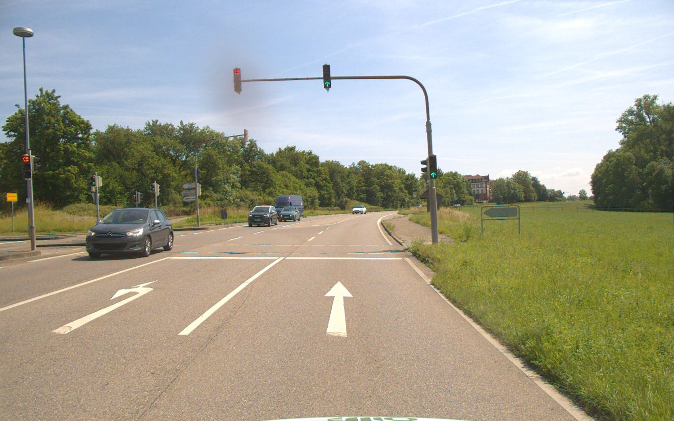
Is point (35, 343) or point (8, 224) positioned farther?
point (8, 224)

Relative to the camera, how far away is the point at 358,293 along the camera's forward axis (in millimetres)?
10210

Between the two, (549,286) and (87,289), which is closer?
(549,286)

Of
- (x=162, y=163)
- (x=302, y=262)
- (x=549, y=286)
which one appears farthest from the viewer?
(x=162, y=163)

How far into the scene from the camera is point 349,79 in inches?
829

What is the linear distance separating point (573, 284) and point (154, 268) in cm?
980

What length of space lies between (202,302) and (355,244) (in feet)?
45.2

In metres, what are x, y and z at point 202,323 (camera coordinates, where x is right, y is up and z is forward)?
(-1.84, -1.46, 7.44)

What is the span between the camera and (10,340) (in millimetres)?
6467

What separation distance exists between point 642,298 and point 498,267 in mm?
4171

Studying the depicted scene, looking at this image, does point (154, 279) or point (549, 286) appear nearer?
point (549, 286)

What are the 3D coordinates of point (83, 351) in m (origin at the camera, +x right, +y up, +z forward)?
(-2.75, -1.46, 6.03)

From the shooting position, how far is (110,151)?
67.6 m

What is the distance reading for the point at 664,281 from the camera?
934 cm

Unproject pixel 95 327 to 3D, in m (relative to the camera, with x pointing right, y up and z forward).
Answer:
(-3.12, -1.45, 7.15)

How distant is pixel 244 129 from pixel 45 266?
27.4 m

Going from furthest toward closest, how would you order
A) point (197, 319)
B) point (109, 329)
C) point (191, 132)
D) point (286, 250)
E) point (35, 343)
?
point (191, 132) → point (286, 250) → point (197, 319) → point (109, 329) → point (35, 343)

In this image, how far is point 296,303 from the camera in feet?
29.8

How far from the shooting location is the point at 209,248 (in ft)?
68.0

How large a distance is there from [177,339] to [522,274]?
233 inches

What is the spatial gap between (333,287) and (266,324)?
338cm

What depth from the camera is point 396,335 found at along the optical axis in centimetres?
689

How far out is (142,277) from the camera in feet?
40.6
